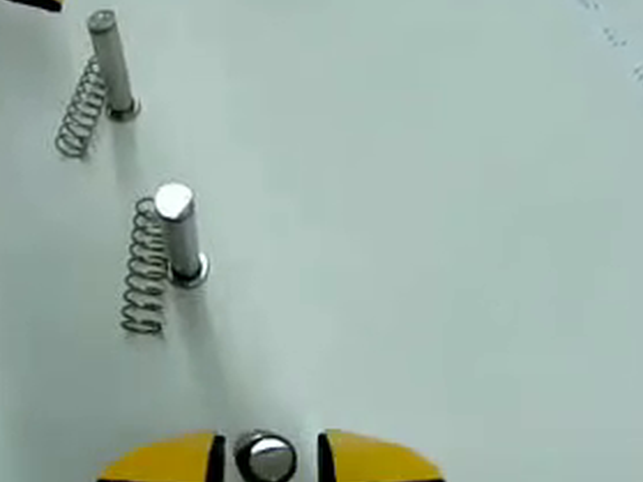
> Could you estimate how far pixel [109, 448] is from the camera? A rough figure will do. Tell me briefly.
Roughly 16 cm.
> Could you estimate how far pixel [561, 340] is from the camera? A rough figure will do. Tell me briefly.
Roughly 21 cm.
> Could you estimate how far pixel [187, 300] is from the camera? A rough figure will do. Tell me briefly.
Roughly 18 cm.
